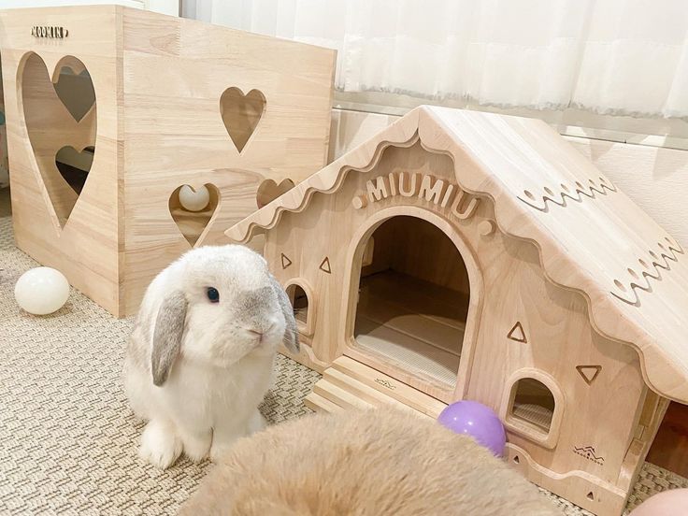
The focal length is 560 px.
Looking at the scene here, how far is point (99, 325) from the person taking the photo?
1.22 meters

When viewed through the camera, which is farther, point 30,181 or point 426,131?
point 30,181

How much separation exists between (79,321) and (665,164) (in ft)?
4.12

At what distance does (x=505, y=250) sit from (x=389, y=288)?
72cm

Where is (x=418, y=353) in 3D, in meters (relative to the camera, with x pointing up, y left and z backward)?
(-0.19, -0.15, -1.14)

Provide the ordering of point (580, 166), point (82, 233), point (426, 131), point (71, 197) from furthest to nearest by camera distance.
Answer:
point (71, 197) → point (82, 233) → point (580, 166) → point (426, 131)

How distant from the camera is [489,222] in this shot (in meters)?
0.86

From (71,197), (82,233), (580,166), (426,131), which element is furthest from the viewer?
(71,197)

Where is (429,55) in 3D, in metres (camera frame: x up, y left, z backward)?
(0.49, -0.21, -1.37)

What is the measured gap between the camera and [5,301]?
1.30 meters

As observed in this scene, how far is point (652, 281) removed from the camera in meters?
0.83

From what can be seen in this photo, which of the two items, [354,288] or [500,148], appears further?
[354,288]

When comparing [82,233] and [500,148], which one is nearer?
[500,148]

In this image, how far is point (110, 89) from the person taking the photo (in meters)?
1.09

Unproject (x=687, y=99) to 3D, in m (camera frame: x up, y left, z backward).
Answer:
(0.29, -0.62, -1.01)

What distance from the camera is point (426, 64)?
138 centimetres

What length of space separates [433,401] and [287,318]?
0.99 feet

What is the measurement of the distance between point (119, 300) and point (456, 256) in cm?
90

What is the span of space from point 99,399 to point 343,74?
1.04 m

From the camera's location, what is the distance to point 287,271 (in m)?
1.18

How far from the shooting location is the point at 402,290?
1.56 m

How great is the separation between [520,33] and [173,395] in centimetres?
101

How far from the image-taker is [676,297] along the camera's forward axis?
84cm
